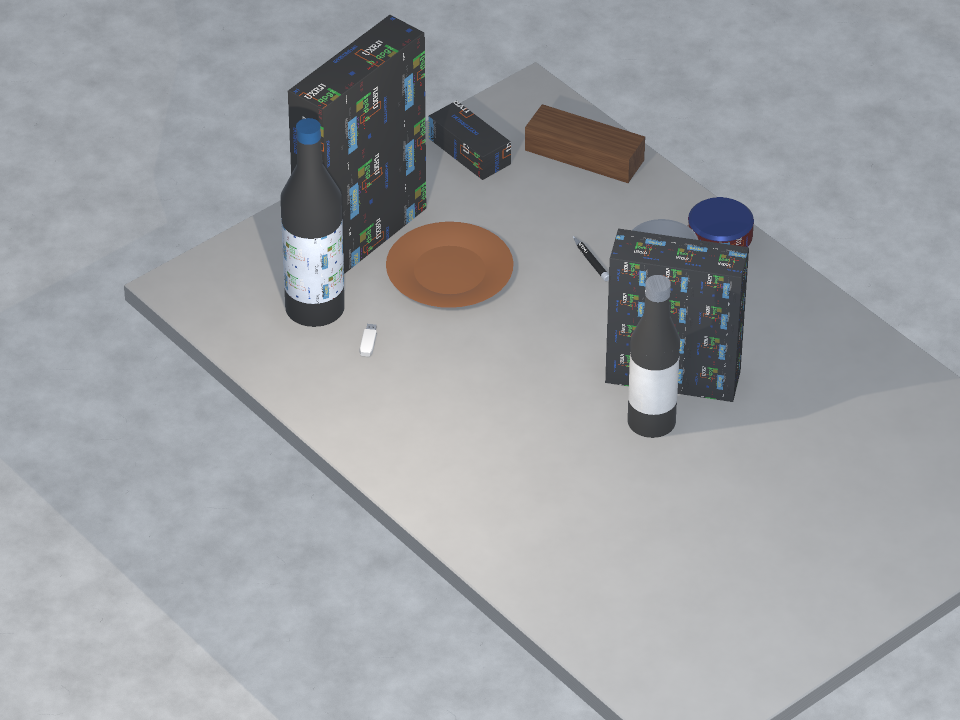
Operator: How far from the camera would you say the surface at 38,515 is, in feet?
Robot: Around 17.9 feet.
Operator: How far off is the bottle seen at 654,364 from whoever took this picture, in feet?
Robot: 15.2 feet or so.
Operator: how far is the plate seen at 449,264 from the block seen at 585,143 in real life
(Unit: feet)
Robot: It's about 0.9 feet.
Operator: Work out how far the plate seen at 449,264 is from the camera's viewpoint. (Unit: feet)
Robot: About 16.2 feet from the camera.
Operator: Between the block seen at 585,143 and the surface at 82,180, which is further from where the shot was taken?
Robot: The surface at 82,180.
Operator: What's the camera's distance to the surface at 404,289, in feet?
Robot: Its depth is about 16.1 feet.
